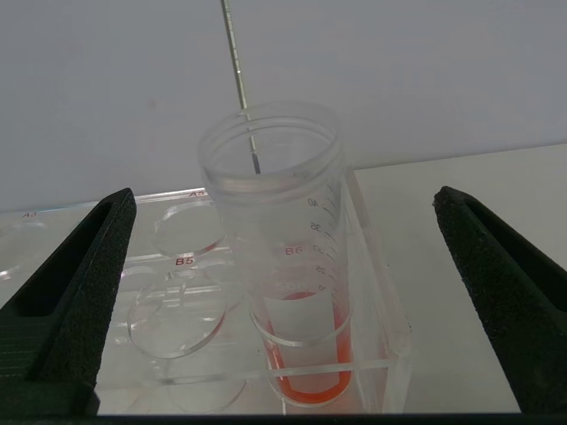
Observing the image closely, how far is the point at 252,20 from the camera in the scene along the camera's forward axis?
21.3 cm

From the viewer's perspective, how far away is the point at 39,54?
0.704 ft

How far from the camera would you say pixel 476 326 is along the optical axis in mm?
193

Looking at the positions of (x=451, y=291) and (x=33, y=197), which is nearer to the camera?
(x=451, y=291)

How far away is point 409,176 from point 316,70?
0.343ft

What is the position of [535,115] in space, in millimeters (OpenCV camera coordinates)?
(172, -67, 271)

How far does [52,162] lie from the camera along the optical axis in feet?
0.86

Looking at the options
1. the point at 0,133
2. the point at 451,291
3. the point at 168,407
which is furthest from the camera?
the point at 0,133

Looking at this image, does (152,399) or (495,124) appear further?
(495,124)

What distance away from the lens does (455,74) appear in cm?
24.6

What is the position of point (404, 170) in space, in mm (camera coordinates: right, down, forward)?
(88, -31, 285)

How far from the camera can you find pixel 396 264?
228 mm

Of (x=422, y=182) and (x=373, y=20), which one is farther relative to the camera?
(x=422, y=182)

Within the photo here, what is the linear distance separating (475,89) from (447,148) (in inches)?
1.75

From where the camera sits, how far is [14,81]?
22.4cm

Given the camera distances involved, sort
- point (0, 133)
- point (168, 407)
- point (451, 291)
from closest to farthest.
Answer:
1. point (168, 407)
2. point (451, 291)
3. point (0, 133)

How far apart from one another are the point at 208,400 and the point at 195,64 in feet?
0.60

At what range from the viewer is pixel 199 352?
18.2 centimetres

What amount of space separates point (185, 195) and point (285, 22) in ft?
0.45

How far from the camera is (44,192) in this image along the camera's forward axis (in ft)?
0.92

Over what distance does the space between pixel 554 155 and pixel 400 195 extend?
0.12 meters

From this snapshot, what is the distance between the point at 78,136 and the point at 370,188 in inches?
8.20

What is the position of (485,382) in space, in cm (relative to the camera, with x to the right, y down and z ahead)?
(8.7, 7.4, 17.1)
